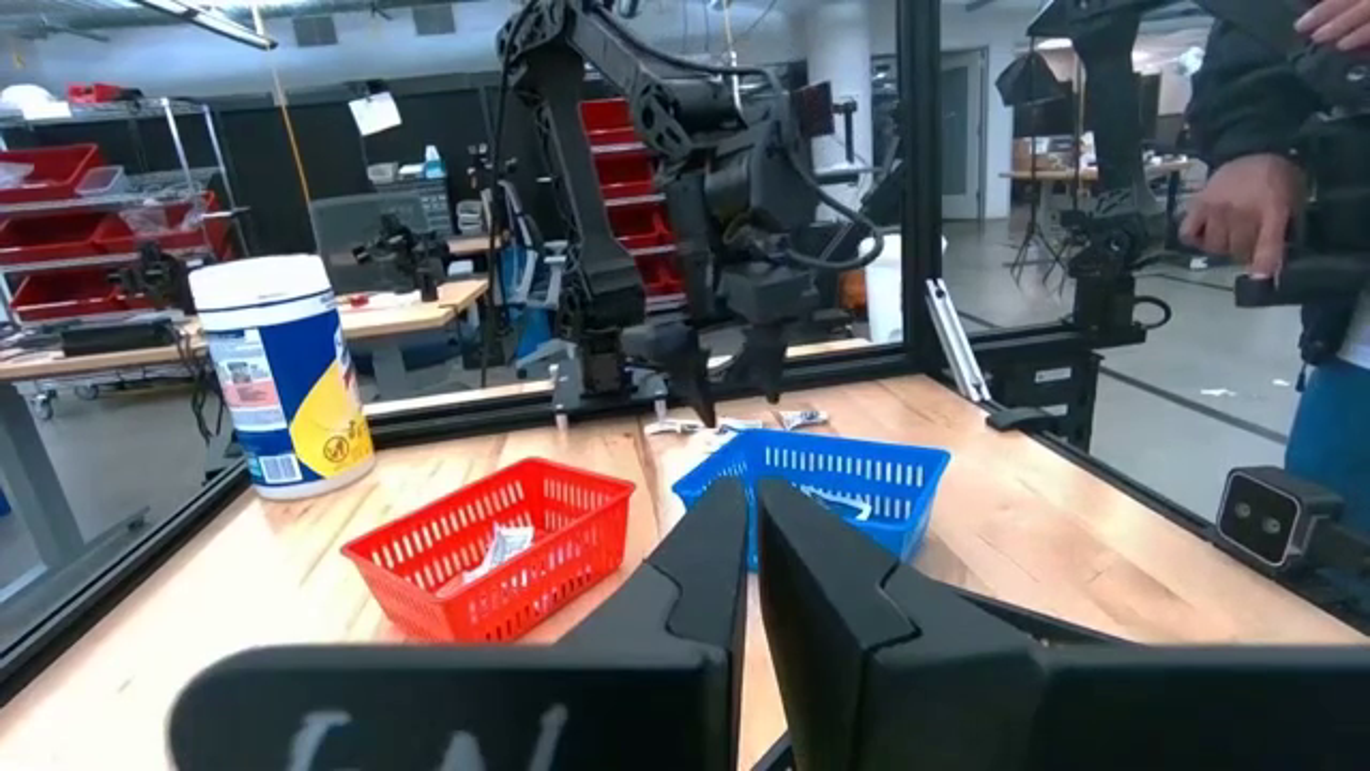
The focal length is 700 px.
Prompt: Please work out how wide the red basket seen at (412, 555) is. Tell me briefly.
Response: I'd say 15.8 cm.

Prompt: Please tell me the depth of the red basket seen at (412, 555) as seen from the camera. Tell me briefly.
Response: About 43.8 cm from the camera.

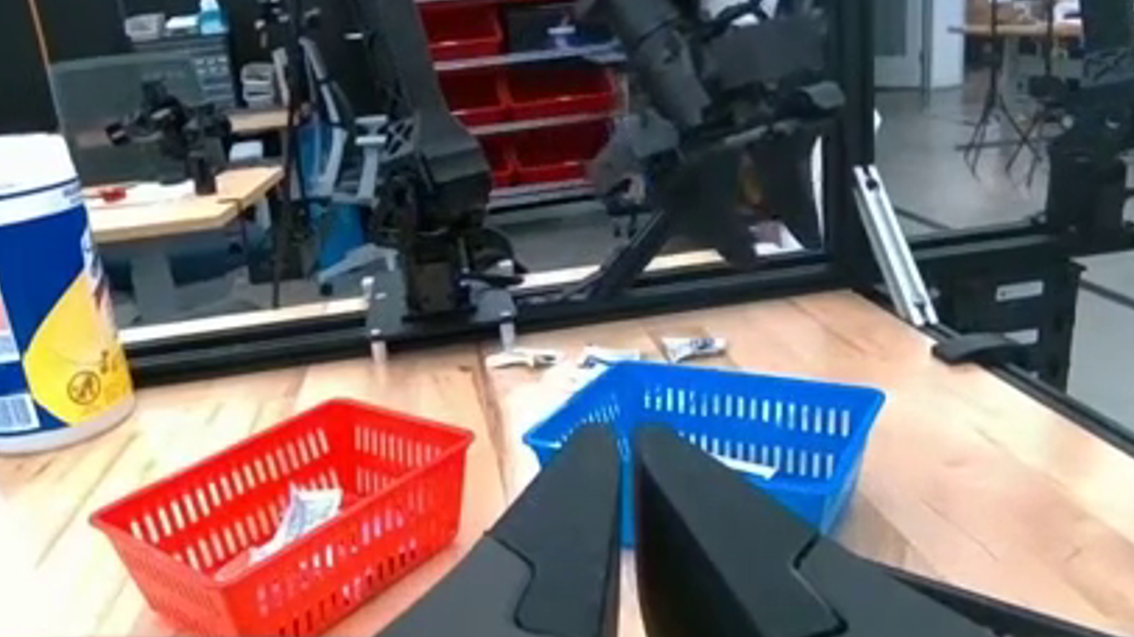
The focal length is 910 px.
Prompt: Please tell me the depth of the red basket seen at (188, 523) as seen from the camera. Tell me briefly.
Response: About 44.0 cm from the camera.

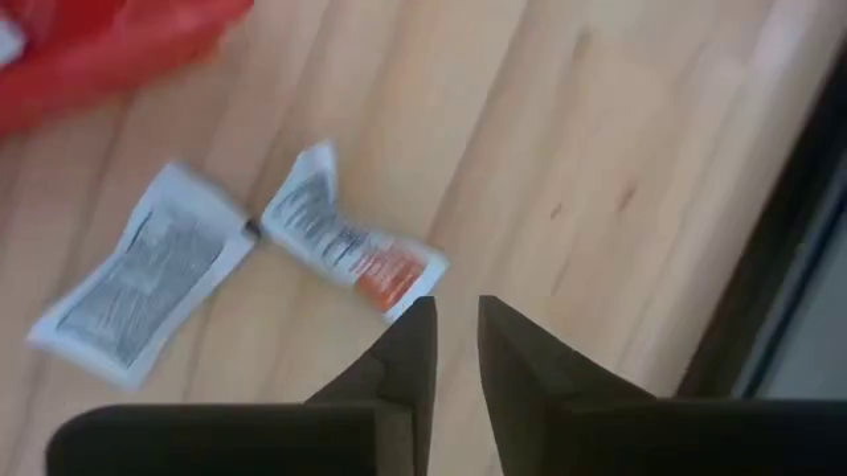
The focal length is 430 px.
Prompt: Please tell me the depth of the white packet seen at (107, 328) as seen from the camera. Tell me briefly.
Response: About 12.1 cm from the camera.

